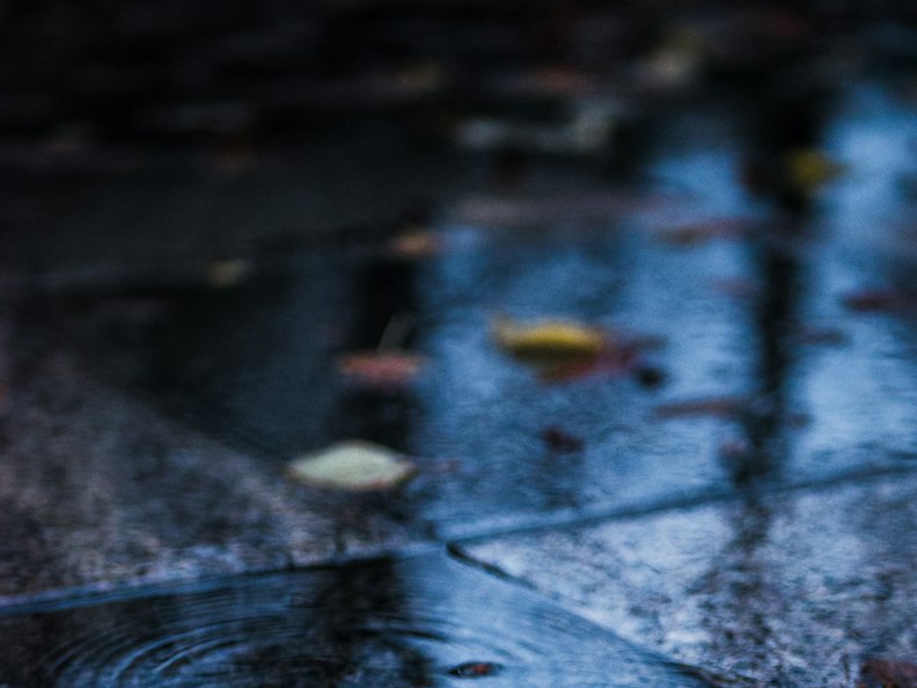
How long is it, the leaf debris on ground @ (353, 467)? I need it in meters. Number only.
0.049
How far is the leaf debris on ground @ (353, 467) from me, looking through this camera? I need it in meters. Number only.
1.007
